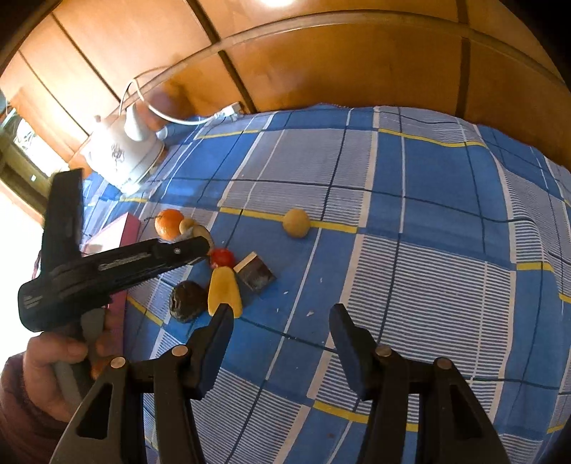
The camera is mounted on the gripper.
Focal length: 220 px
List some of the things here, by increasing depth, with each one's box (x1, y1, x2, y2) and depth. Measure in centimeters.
- yellow pear-shaped object: [208, 266, 242, 318], 18.4 cm
- round tan ball: [282, 208, 310, 238], 20.4 cm
- red tomato: [210, 248, 236, 269], 21.1 cm
- round tan ball: [179, 217, 196, 234], 24.8 cm
- white teapot: [83, 104, 165, 195], 31.1 cm

